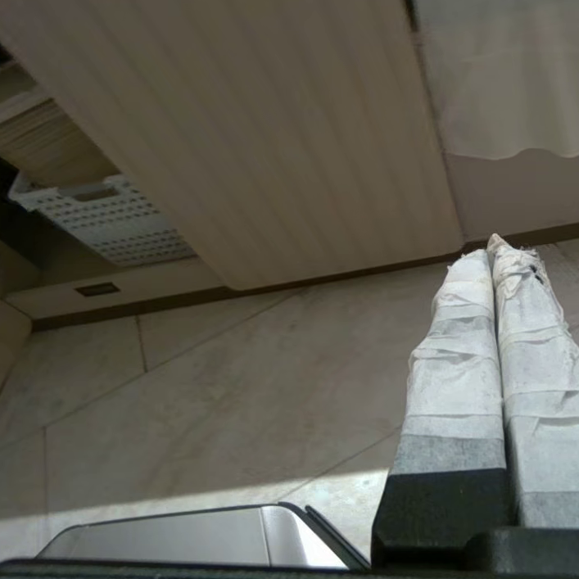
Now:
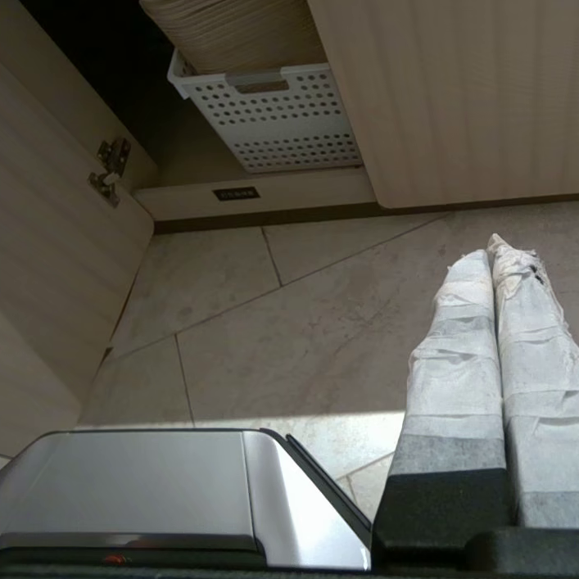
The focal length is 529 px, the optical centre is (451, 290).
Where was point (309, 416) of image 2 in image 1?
[153, 500]
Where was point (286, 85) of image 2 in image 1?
[116, 191]
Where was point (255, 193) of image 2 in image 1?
[114, 288]
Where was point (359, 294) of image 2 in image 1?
[214, 374]
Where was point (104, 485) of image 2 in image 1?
out of view
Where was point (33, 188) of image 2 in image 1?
out of view
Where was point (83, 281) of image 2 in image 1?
out of view
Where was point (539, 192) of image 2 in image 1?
[373, 263]
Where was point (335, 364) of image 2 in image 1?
[183, 445]
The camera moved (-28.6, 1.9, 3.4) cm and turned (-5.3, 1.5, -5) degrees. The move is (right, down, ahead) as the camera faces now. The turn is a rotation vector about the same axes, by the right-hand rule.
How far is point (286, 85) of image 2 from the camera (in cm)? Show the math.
Same point in image 1: (116, 191)
Lens distortion: small
With the camera's turn undone = (116, 191) rotated by (5.3, -1.5, 5) degrees = (100, 106)
Disparity in x = 100 - 286 = -186 px
Pixels from centre = 100 - 451 = -351 px
Depth = (focal length * move right - pixels from centre * move ahead) / disparity = (529 * (-28.6) - (-351) * 3.4) / (-186) = (-15129.4 - (-1193.4)) / (-186) = -13936 / (-186) = 74.9 cm
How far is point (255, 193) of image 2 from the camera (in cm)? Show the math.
Same point in image 1: (114, 288)
Lens distortion: small
With the camera's turn undone = (114, 288) rotated by (5.3, -1.5, 5) degrees = (95, 208)
Disparity in x = 95 - 255 = -160 px
Pixels from centre = 95 - 451 = -356 px
Depth = (focal length * move right - pixels from centre * move ahead) / disparity = (529 * (-28.6) - (-356) * 3.4) / (-160) = (-15129.4 - (-1210.4)) / (-160) = -13919 / (-160) = 87.0 cm
